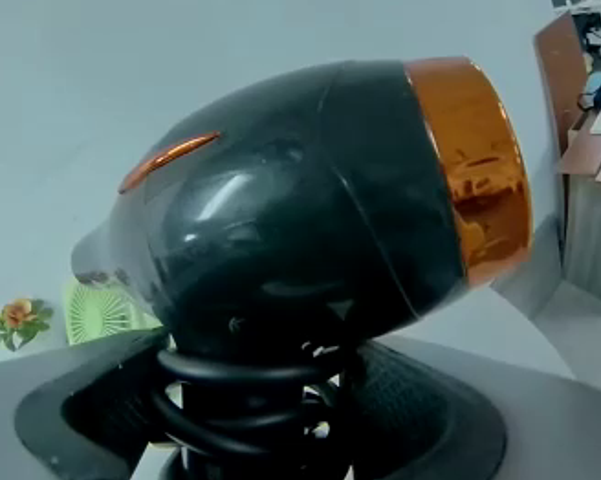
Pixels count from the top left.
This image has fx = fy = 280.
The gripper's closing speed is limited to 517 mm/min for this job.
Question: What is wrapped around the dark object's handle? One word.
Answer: Cord

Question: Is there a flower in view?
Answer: Yes, there is an orange flower with green leaves at the left.

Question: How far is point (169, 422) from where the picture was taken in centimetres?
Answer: 8.9 centimeters

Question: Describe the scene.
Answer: A dark, glossy hair dryer with a shiny orange band at its back end fills most of the view, between two dark gripper fingers. Behind it are a pale wall, a light green slatted object and an orange flower with green leaves at the left. Some brown box-like items and clutter are at the right edge.

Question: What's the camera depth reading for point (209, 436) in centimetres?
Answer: 8.9 centimeters

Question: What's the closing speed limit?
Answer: The closing speed limit is 517 mm/min.

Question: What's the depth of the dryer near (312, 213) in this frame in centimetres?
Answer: 7.4 centimeters

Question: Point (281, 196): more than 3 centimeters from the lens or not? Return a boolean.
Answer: true

